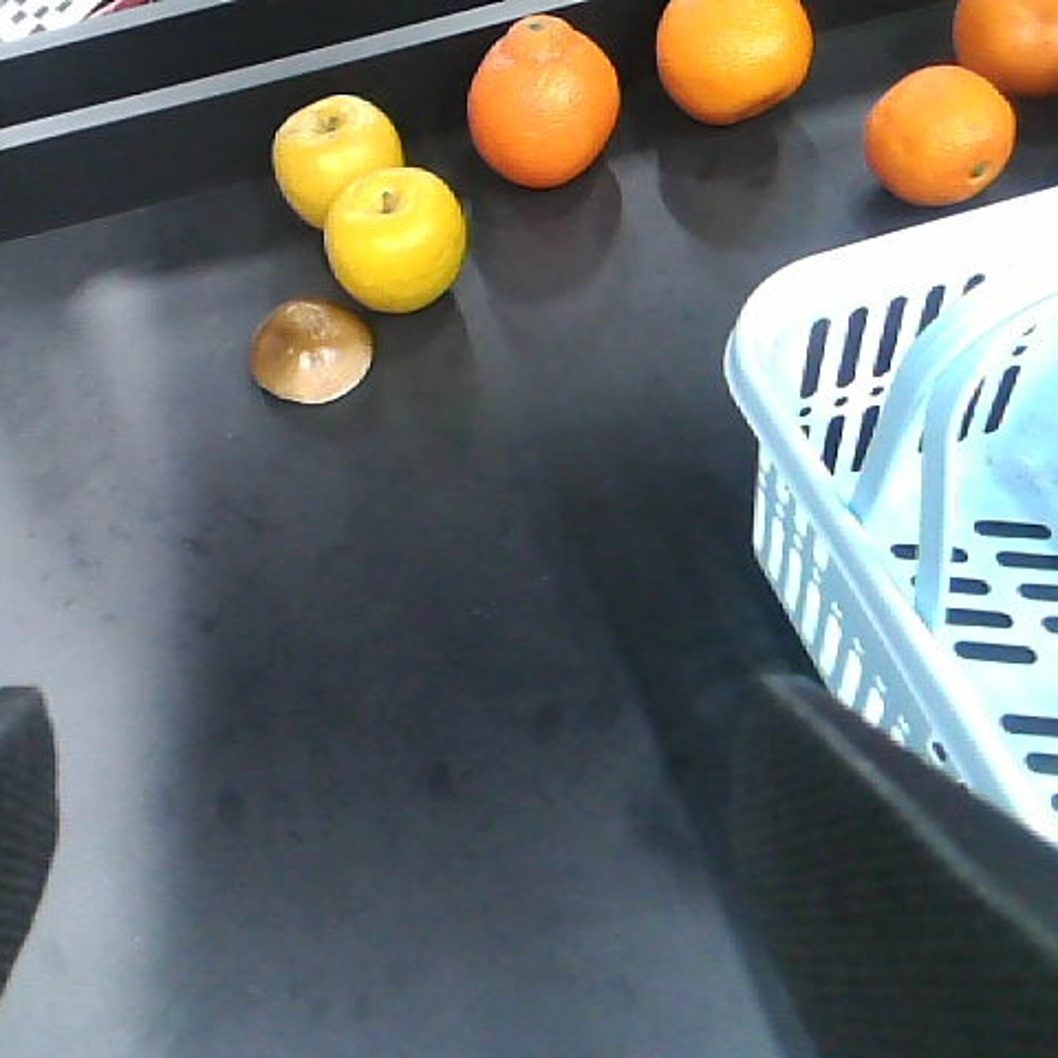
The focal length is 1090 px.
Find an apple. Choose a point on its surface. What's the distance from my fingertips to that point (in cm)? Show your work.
Where the fingertips would meet: at (403, 756), depth ≈ 12.0 cm
Apple: at (340, 137), depth ≈ 65.0 cm
Ahead = object depth − fingertip depth = 65.0 − 12.0 = 53.0 cm
Right of the fingertips ≈ -3.6 cm
Down from the fingertips ≈ -23.5 cm
Total distance = √(ahead² + right² + down²) = √(53.0² + (-3.6)² + (-23.5)²) = 58.1 cm
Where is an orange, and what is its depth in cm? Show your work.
Location: (545, 89)
Opposite edges: (486, 159), (598, 47)
Span in the image = √((598 − 486)² + (159 − 47)²) = 158 px
Actual span ≈ 9.0 cm
Depth = focal length × actual span / span in the image = 1090 × 9.0 / 158 = 62.1 cm
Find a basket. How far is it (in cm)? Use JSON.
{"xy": [933, 373], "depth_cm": 30.1}
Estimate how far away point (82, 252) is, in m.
0.72
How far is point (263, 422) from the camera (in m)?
0.61
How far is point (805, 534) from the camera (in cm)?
40.9
